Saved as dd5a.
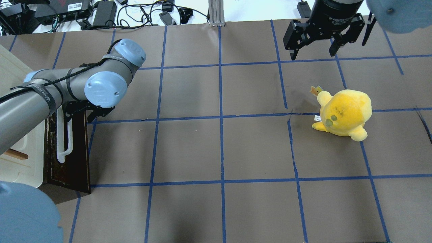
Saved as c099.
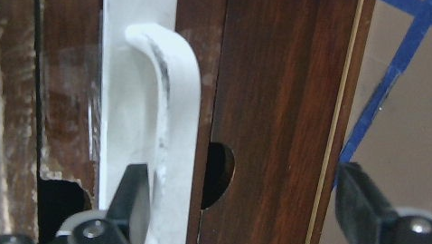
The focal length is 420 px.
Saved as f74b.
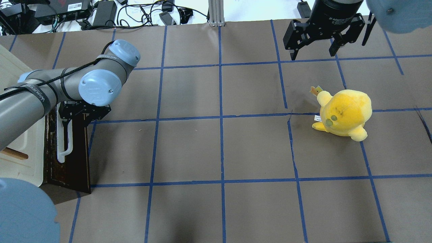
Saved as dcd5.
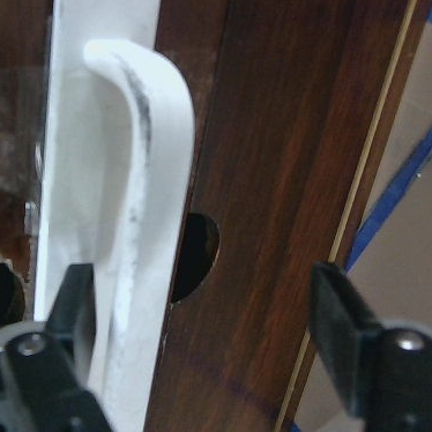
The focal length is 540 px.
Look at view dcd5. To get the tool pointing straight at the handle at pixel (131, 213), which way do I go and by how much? left by 0.018 meters / up by 0.031 meters
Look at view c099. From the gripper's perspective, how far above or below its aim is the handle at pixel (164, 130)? up by 0.024 meters
